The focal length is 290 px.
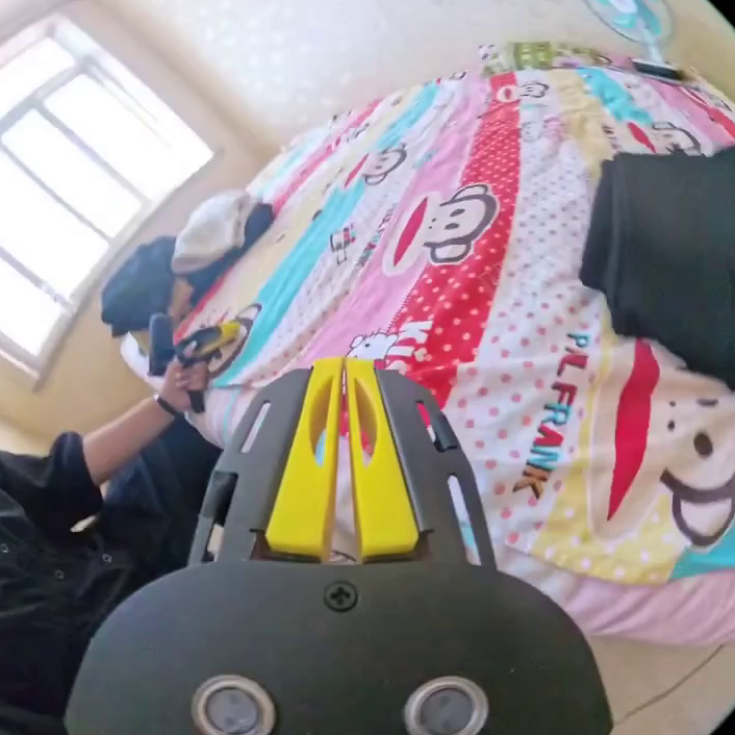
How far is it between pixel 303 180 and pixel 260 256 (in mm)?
458

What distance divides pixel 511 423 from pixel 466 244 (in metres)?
0.259

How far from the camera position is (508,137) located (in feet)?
1.547

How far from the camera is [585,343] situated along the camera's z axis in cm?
23.4

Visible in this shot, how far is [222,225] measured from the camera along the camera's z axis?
0.722m

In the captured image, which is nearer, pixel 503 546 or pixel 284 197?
pixel 503 546

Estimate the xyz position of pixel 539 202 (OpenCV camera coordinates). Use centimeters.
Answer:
(25.8, -23.9, 34.9)

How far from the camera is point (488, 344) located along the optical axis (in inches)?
10.98

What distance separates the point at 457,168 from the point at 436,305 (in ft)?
1.278

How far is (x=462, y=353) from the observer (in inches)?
11.30

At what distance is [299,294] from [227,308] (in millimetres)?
242

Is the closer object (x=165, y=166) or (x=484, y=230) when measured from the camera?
(x=484, y=230)

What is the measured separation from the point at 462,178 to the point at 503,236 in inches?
8.75

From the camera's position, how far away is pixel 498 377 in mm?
256

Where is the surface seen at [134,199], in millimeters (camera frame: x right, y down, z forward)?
(-1604, -1205, 1424)

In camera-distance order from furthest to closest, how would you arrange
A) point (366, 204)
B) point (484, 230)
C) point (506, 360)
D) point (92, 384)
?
point (92, 384)
point (366, 204)
point (484, 230)
point (506, 360)

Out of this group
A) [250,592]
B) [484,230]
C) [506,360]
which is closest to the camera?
[250,592]

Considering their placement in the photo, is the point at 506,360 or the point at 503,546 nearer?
the point at 503,546

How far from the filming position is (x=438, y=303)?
0.334 meters

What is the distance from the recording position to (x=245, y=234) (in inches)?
30.04

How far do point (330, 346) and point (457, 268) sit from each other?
19.9 centimetres

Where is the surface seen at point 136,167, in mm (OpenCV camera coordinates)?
(-1631, -1482, 1381)

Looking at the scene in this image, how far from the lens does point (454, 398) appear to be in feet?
0.874
